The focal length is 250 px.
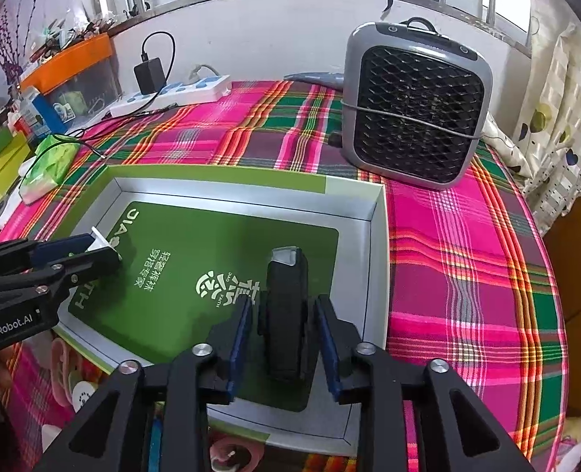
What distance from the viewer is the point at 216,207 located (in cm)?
18.3

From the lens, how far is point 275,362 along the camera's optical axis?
0.094 m

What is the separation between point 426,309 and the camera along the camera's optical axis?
13.0cm

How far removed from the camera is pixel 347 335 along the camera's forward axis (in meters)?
0.086

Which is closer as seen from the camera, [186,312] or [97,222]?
[186,312]

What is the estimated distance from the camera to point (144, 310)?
13.3cm

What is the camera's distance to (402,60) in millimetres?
121

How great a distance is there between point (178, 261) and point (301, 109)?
0.824 ft

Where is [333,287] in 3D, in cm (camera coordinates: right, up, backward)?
(2.5, -3.0, -14.2)

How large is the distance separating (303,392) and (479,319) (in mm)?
121

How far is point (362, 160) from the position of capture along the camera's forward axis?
19.0cm

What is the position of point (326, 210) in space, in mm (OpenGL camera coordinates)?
(25, 18, -172)

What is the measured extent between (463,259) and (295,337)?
0.138 meters

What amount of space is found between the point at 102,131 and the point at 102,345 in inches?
16.03

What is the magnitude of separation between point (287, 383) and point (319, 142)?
0.212 meters

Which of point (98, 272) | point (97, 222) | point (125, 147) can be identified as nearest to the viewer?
point (98, 272)

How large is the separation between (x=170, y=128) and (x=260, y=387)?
12.68 inches

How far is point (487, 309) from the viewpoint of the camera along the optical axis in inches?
4.94

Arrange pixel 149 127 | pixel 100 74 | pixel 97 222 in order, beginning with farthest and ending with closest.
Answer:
1. pixel 100 74
2. pixel 149 127
3. pixel 97 222

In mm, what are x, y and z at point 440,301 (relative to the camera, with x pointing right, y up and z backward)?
(96, -41, -133)

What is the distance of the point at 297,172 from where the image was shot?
0.503 feet

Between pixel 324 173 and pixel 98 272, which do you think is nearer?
pixel 98 272

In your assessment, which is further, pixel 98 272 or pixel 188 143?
pixel 188 143
